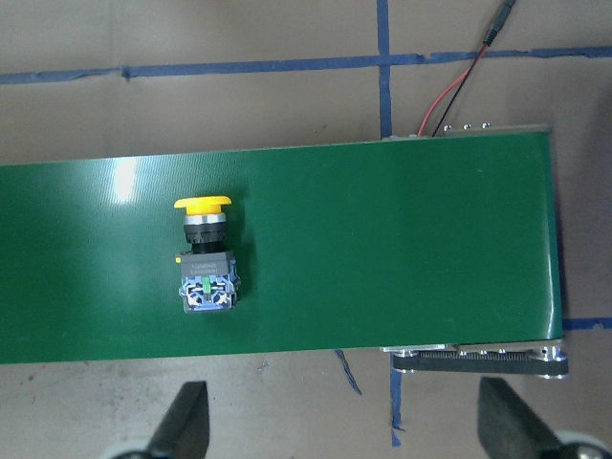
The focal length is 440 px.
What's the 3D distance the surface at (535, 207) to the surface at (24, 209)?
38.0 cm.

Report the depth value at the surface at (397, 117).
39.7 cm.

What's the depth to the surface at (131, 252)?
33.2 cm.

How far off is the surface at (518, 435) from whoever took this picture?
11.7 cm.

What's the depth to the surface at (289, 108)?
40.0 cm.

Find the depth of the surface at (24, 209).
33.4 cm.

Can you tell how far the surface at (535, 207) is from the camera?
32.5 cm.

